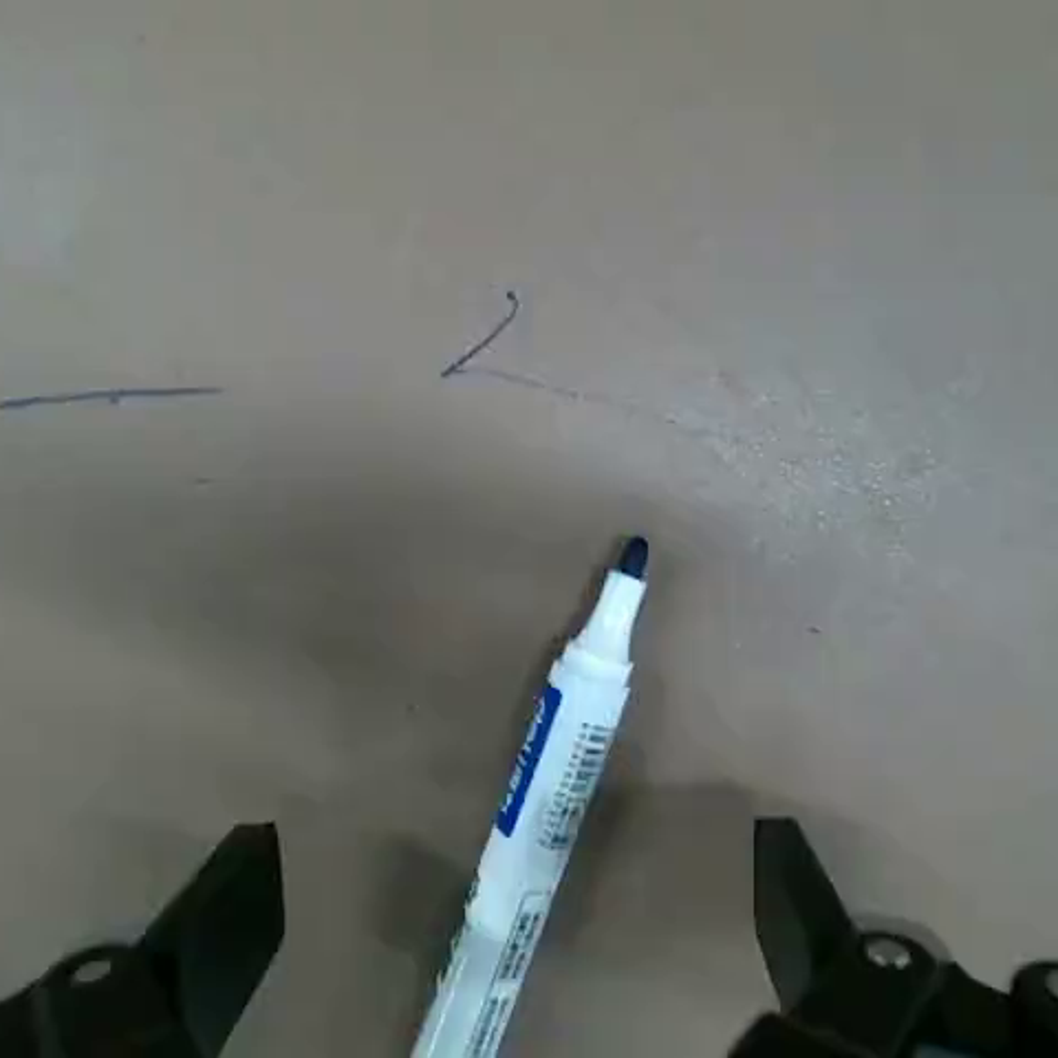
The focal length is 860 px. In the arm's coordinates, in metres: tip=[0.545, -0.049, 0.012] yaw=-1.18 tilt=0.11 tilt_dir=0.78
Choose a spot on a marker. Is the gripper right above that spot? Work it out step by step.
Marker: at (545, 770)
Where the gripper would land: (524, 831)
Error right in the image ≈ 0.004 m
Error up in the image ≈ 0.011 m
Image right, in the arm's axes = (cos(yaw), sin(yaw)) = (cos(-1.18), sin(-1.18)) = (0.381, -0.925)
Image up, in the arm's axes = (-sin(yaw), cos(yaw)) = (0.925, 0.381)
Move = error right × image right + error up × image up = 0.004 × (0.381, -0.925) + 0.011 × (0.925, 0.381) = (0.012, 0.000) m
New position = tip + move = (0.545, -0.049) + (0.012, 0.000) = (0.557, -0.049) m
Length of the move = √(0.012² + 0.000²) = 0.012 m
Lined up (within 0.02 m)? 0.012 < 0.02, so yes
